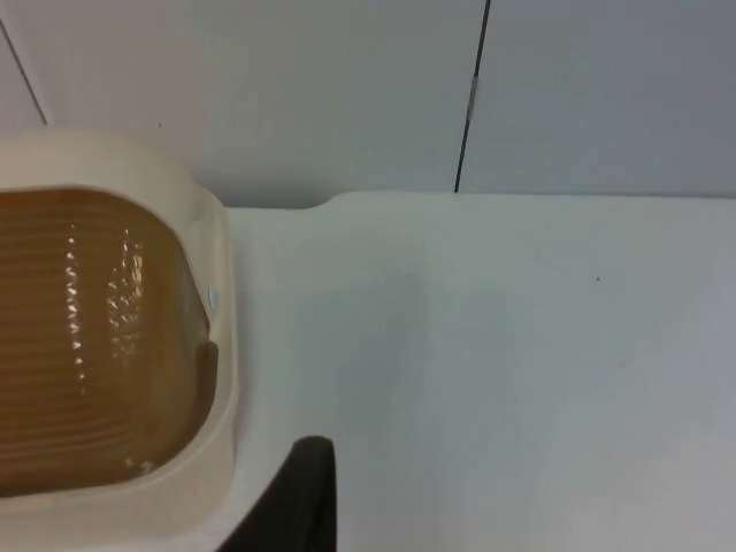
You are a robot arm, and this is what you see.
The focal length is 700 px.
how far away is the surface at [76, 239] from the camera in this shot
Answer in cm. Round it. roughly 41 cm
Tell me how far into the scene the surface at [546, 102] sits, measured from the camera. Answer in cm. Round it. roughly 65 cm
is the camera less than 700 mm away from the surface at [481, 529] yep
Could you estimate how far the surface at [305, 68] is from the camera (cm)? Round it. roughly 62 cm
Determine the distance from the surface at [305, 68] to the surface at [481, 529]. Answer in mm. roughly 409 mm
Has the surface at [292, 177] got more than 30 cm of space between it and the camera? yep
